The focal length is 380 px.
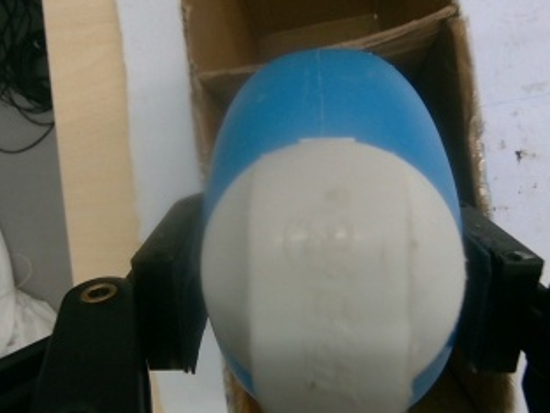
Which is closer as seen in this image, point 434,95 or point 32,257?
point 434,95

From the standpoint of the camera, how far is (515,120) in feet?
0.898

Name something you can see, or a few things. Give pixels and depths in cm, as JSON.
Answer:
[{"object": "blue-and-white bottle", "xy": [332, 260], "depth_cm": 5.2}]

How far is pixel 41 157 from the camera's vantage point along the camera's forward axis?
113.7 centimetres

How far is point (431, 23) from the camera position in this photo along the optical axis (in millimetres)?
130

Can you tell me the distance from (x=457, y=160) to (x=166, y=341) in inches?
4.50

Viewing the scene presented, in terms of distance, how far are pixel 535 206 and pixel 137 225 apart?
321 mm

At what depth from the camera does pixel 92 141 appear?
0.360 m

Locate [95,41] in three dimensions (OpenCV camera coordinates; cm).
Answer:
(-17.0, -15.7, 36.3)

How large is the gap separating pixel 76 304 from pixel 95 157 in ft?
1.070

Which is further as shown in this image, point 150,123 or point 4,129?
point 4,129

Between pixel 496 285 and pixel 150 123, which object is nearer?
pixel 496 285

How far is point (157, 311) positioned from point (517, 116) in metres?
0.295

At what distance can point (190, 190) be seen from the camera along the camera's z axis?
32.9cm

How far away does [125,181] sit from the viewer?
0.351 m

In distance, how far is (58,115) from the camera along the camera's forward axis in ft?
1.216

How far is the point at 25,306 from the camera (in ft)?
3.596

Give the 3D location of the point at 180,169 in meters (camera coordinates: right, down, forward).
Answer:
(-0.082, -0.032, 0.333)
